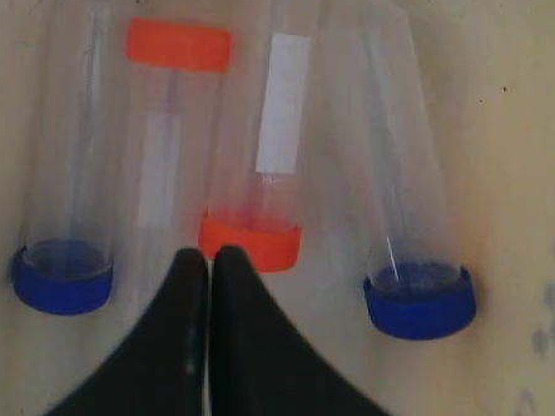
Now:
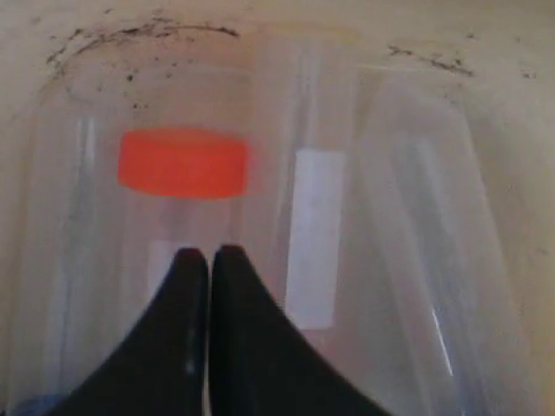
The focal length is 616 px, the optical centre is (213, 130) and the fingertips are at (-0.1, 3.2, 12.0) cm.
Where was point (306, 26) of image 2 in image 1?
out of view
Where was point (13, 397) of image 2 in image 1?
[33, 235]
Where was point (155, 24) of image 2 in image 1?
out of view
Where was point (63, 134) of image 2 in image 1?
[76, 22]
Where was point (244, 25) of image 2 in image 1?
out of view
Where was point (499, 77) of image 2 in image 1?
out of view
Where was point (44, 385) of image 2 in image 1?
[57, 230]
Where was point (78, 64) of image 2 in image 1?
out of view
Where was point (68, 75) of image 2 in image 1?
out of view
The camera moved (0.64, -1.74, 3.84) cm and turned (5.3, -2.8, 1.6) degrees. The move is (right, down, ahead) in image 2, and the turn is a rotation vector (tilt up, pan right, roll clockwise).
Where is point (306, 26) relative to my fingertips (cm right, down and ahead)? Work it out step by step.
Match in image 1: out of view, so can't triangulate
Depth by eye ≈ 16.3 cm
Right of the camera = (x - centre x) × depth / focal length = (306 - 213) × 16.3 / 616 = 2.5 cm
Down from the camera = (y - centre y) × depth / focal length = (26 - 130) × 16.3 / 616 = -2.8 cm
From the fingertips = (right, down, depth) - fingertips = (2.5, -2.8, 16.3) - (-0.1, 3.2, 12.0) = (2.6, -6.0, 4.3) cm
Between the fingers? no
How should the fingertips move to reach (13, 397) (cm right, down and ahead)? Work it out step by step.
Match in image 1: (33, 235)
Lens distortion: small
Without the rotation = (33, 235) rotated by (-5.3, 2.8, -1.6) degrees = (66, 298)
Disparity in y = 298 - 397 = -99 px
Pixels from centre = 298 - 130 = 168 px
Depth = (focal length × move down - pixels from centre × move ahead) / disparity = (616 × (-1.74) - 168 × 3.84) / (-99) = (-1071.84 - 645.12) / (-99) = -1716.96 / (-99) = 17.3 cm
Right of the camera = (x - centre x) × depth / focal length = (13 - 213) × 17.3 / 616 = -5.6 cm
Down from the camera = (y - centre y) × depth / focal length = (397 - 130) × 17.3 / 616 = 7.5 cm
From the fingertips = (right, down, depth) - fingertips = (-5.6, 7.5, 17.3) - (-0.1, 3.2, 12.0) = (-5.5, 4.3, 5.3) cm
Between the fingers? no
